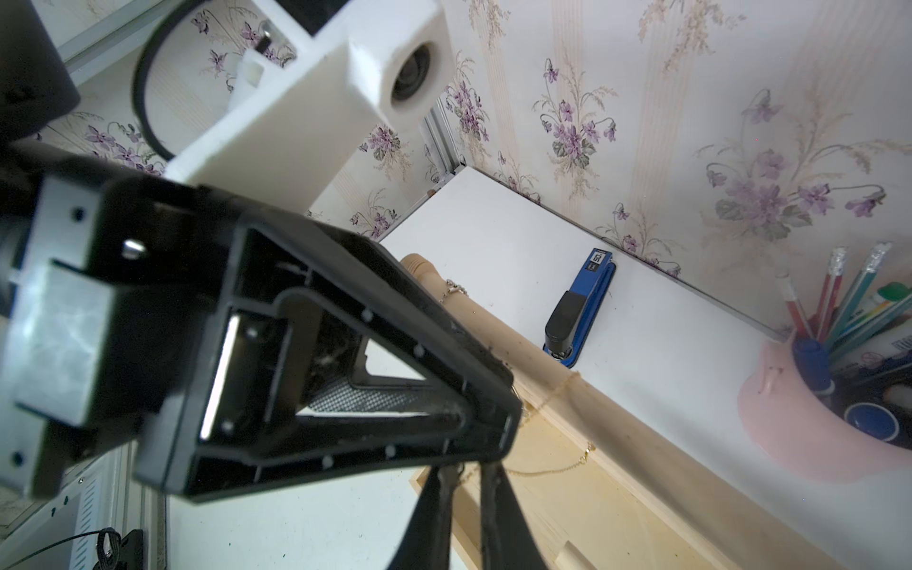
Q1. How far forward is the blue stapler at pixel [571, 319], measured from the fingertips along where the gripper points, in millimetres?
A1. Estimated 238 millimetres.

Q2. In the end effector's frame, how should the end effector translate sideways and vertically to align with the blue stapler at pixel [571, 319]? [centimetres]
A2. Shift 12 centimetres to the right and 10 centimetres down.

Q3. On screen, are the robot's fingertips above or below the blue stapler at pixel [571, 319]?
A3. In the picture, the robot's fingertips are below the blue stapler at pixel [571, 319].

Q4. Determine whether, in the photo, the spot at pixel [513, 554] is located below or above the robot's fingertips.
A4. The spot at pixel [513, 554] appears below the robot's fingertips in the photo.

